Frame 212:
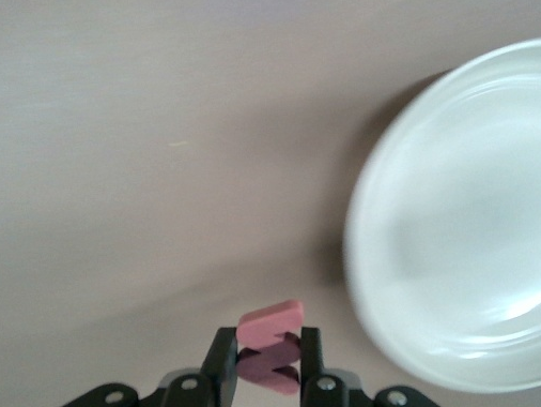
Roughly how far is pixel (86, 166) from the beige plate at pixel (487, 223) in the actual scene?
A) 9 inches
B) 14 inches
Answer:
A) 9 inches
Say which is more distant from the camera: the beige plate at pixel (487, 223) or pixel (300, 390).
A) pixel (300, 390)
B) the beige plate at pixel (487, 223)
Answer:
B) the beige plate at pixel (487, 223)
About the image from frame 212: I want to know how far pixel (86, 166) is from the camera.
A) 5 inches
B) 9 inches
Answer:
B) 9 inches
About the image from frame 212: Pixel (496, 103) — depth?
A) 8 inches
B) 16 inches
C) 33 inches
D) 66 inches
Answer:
A) 8 inches
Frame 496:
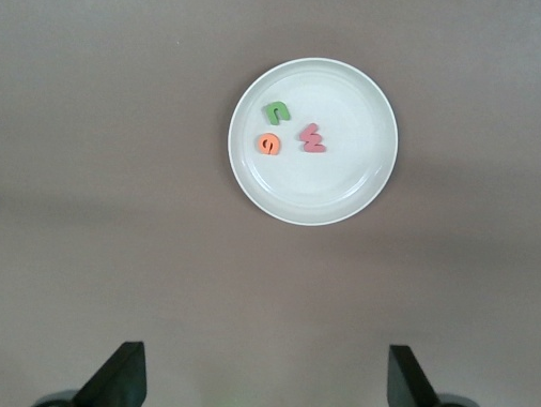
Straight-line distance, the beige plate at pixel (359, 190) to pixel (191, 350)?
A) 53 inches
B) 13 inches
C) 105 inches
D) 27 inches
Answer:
B) 13 inches
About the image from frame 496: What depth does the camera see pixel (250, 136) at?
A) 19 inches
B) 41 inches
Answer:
A) 19 inches
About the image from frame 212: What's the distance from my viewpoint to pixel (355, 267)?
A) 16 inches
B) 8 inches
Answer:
B) 8 inches
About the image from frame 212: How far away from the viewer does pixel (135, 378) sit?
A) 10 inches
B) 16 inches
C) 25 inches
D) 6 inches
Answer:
A) 10 inches
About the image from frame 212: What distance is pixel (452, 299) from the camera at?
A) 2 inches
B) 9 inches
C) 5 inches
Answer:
B) 9 inches
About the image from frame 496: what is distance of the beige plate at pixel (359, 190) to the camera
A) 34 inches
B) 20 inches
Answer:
B) 20 inches
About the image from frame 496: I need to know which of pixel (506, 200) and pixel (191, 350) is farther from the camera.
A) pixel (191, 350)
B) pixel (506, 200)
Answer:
A) pixel (191, 350)
